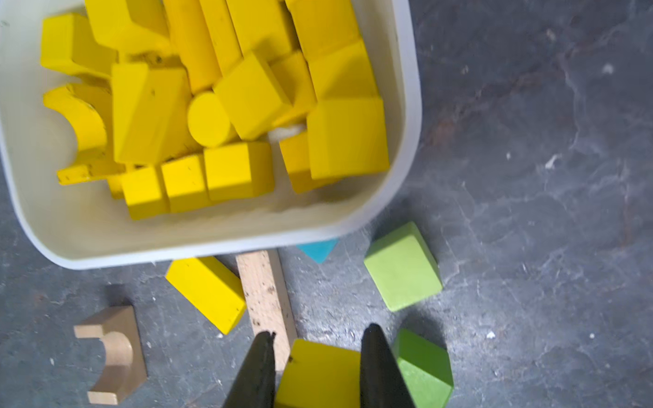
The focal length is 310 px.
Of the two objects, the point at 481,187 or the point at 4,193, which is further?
the point at 4,193

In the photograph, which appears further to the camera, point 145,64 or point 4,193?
point 4,193

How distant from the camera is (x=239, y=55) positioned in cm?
17.3

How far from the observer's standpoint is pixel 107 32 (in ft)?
0.58

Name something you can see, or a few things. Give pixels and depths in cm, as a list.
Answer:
- yellow block [318, 376]: 8.8 cm
- loose yellow bar [207, 292]: 22.0 cm
- counter [596, 149]: 16.3 cm
- green block [422, 381]: 17.3 cm
- heaped yellow building blocks [248, 101]: 16.6 cm
- raw tan plank [265, 294]: 20.8 cm

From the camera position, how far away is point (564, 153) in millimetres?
167

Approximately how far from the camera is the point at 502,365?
0.19 metres

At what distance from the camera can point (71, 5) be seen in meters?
0.19

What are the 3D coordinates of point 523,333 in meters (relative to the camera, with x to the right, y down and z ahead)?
(0.109, 0.067, 0.186)

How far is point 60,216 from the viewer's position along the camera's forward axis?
0.20 metres

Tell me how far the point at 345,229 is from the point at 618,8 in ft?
0.54

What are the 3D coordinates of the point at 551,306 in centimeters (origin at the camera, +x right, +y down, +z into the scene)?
(12.1, 5.1, 18.0)

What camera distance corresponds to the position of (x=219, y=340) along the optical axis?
9.53 inches

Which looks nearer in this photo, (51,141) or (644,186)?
(644,186)

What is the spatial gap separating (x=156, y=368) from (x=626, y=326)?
1.033ft

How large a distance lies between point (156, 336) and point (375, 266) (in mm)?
201

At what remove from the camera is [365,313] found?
208 mm

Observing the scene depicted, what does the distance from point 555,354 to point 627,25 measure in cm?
16.0
